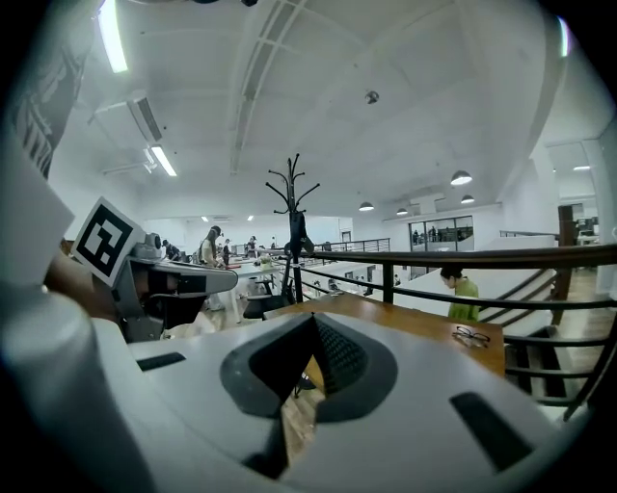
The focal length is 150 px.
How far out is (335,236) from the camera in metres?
5.857

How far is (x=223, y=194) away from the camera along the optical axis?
3845mm

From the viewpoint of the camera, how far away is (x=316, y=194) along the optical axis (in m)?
4.930

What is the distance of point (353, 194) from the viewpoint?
5.277m

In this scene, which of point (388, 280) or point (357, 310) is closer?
point (357, 310)

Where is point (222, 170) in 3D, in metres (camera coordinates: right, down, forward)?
(-2.583, -1.996, 3.482)

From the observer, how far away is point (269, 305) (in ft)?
4.447

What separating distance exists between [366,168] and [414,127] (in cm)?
184.6

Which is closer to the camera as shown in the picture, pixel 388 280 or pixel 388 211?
pixel 388 280

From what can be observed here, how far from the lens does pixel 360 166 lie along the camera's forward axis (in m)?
3.998

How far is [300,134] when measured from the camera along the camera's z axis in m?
2.836

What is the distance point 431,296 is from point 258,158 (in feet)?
14.273

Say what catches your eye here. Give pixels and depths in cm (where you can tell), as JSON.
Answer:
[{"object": "wooden table", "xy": [406, 323], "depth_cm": 52.3}, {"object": "coat stand", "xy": [292, 207], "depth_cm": 97.7}, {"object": "dark railing", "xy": [482, 258]}]

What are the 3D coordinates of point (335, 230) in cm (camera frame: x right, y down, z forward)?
(87.1, -43.3, 581.2)

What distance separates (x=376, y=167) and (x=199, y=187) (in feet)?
17.580

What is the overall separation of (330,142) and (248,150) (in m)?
2.041

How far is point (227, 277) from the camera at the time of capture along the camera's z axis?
0.572 feet

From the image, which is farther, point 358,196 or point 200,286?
point 358,196
